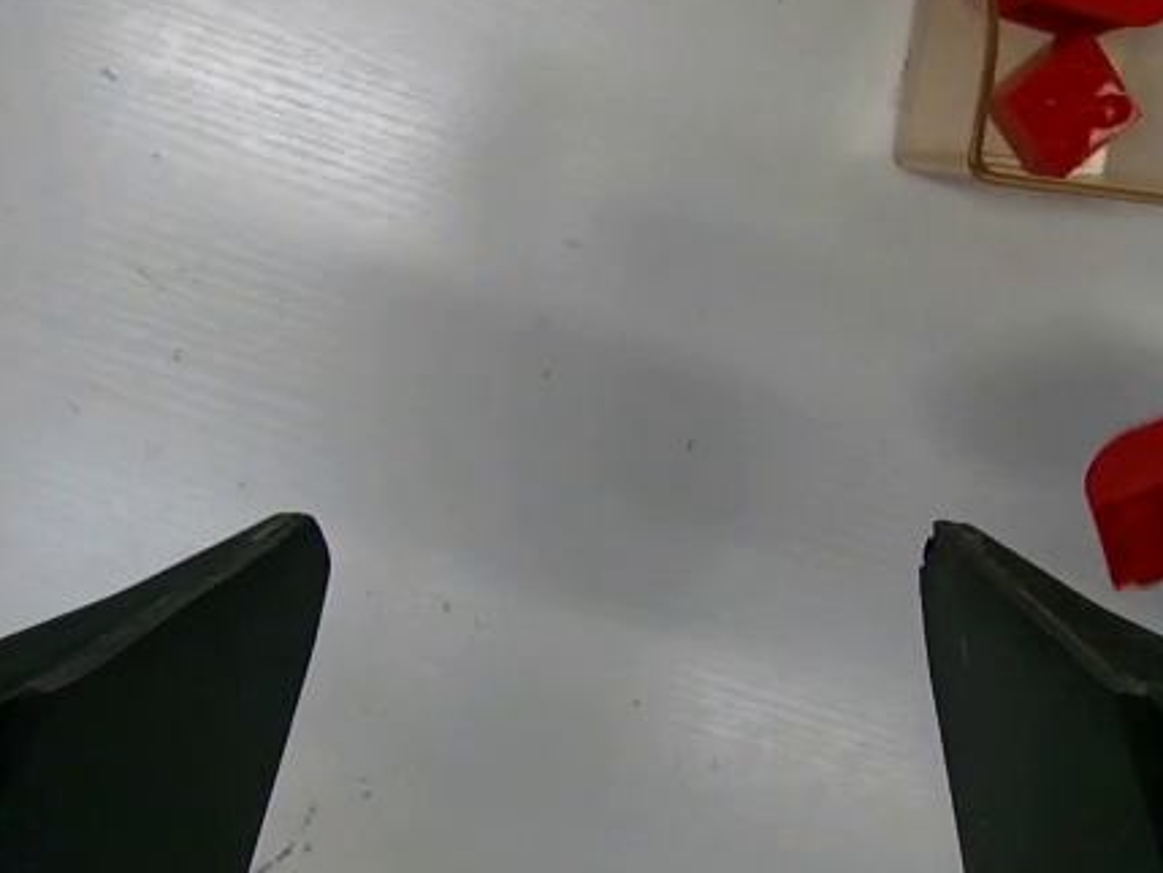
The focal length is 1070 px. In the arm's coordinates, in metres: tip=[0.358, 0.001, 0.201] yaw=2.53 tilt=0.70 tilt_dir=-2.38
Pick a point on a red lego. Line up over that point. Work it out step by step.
Red lego: at (1066, 104)
Going straight down, the gripper lands at: (531, 362)
Gap right in the picture ~ 0.158 m
Gap up in the picture ~ 0.078 m
Picture right, in the arm's axes = (cos(yaw), sin(yaw)) = (cos(2.53), sin(2.53)) = (-0.819, 0.574)
Picture up, in the arm's axes = (-sin(yaw), cos(yaw)) = (-0.574, -0.819)
Move = gap right * picture right + gap up * picture up = 0.158 * (-0.819, 0.574) + 0.078 * (-0.574, -0.819) = (-0.174, 0.027) m
Goal = tip + move = (0.358, 0.001) + (-0.174, 0.027) = (0.184, 0.028) m
Length of the move = sqrt((-0.174)**2 + 0.027**2) = 0.176 m
Lined up before the move (within 0.02 m)? 0.176 >= 0.02, so no
